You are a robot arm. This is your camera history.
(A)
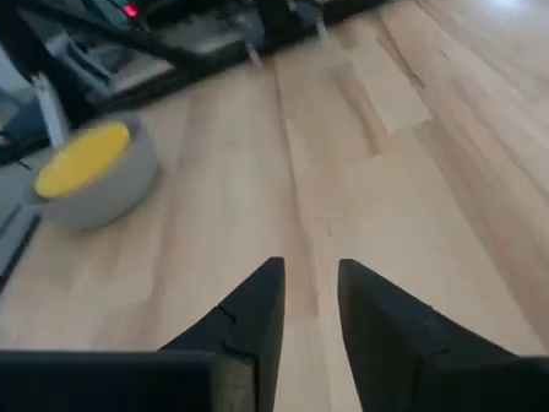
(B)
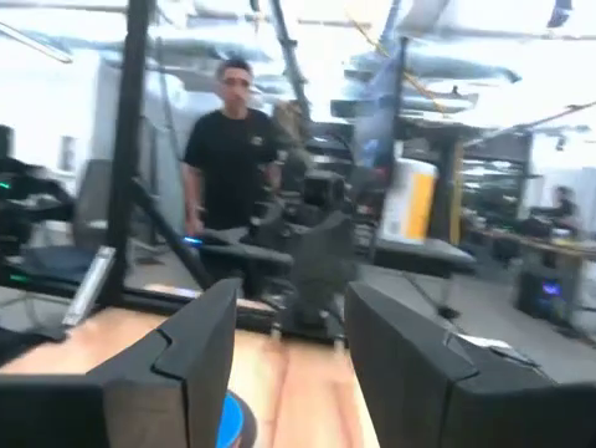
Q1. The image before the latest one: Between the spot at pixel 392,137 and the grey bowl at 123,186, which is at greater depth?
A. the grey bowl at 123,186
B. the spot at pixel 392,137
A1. A

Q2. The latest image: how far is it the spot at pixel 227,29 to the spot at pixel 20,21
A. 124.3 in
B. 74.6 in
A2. B

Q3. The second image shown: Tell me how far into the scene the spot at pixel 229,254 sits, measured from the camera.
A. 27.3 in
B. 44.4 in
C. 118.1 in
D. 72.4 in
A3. B

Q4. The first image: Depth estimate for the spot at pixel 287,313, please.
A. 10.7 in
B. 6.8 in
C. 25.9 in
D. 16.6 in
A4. A

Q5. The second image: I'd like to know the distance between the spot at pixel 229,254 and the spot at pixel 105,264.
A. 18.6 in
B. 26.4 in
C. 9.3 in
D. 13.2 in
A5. A

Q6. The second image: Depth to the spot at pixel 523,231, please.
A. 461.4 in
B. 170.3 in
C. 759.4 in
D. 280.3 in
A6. B

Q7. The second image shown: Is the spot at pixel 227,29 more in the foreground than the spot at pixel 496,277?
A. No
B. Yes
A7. B

